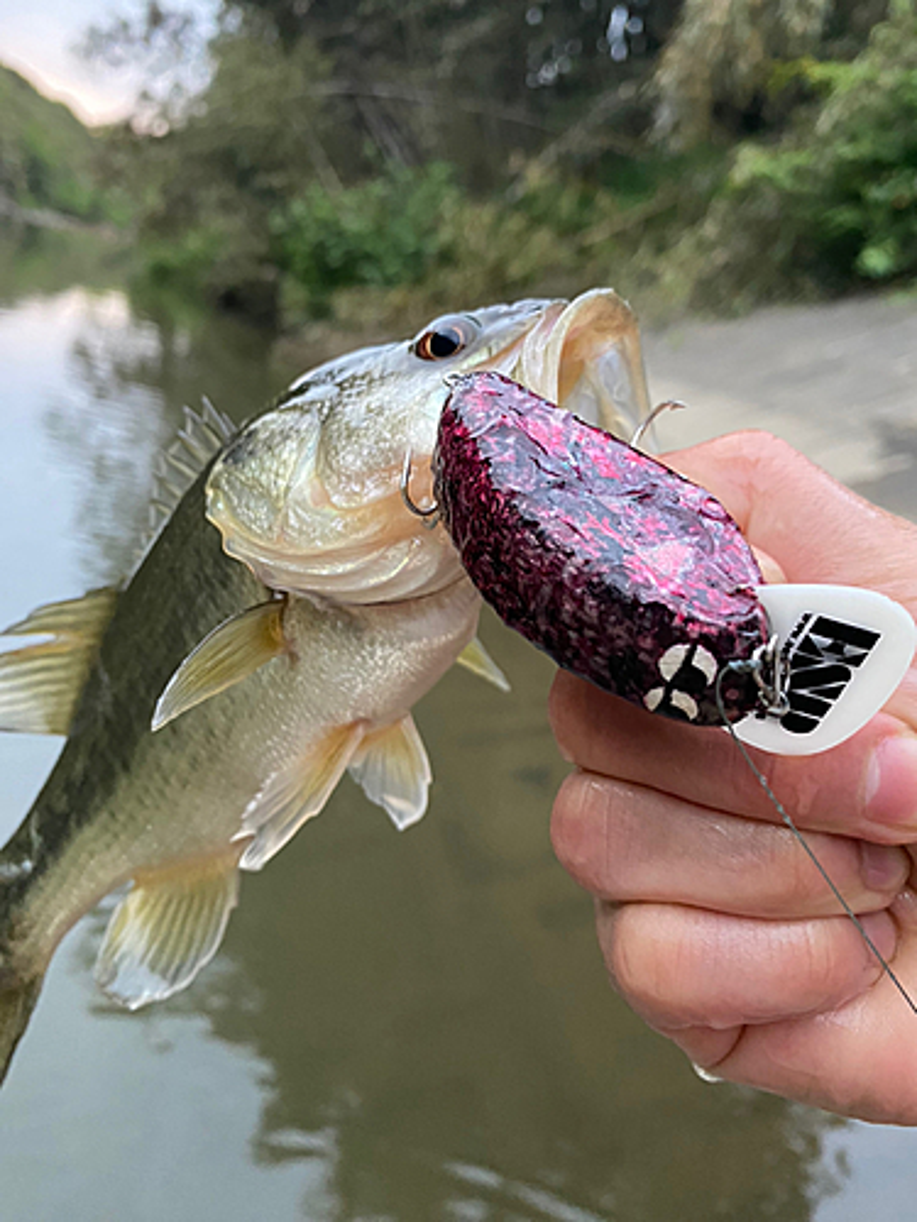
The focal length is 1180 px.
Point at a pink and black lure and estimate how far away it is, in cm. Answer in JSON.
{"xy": [600, 553], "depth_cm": 16.2}
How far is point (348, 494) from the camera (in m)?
0.226
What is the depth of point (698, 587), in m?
0.160
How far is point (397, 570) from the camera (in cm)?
22.4
